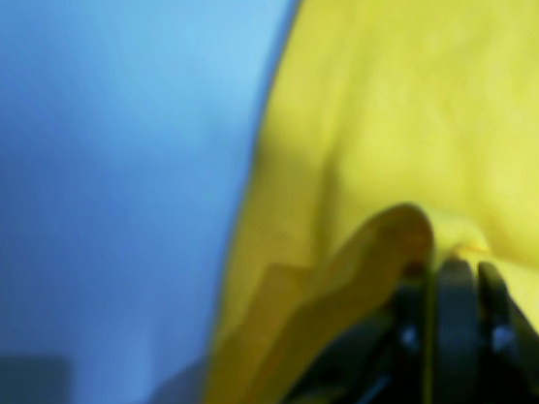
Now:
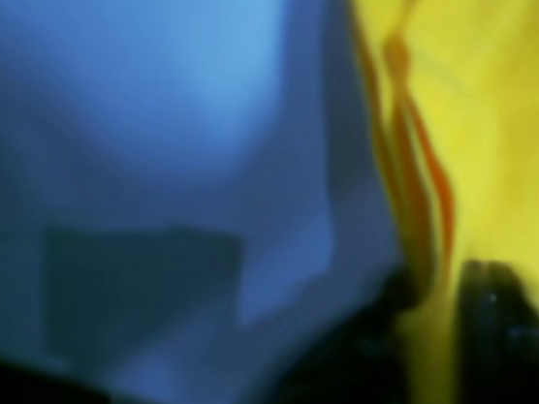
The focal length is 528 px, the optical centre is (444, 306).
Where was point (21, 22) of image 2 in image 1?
out of view
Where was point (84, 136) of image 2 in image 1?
out of view
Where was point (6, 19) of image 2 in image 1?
out of view
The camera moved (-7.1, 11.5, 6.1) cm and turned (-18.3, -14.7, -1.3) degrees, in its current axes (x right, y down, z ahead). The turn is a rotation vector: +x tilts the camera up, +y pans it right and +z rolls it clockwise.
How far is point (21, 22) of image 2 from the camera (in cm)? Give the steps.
Same point in image 1: out of view, so can't triangulate
Depth by eye ≈ 11.5 cm
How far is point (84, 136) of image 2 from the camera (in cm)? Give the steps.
Same point in image 1: out of view, so can't triangulate
Depth by eye ≈ 12.0 cm
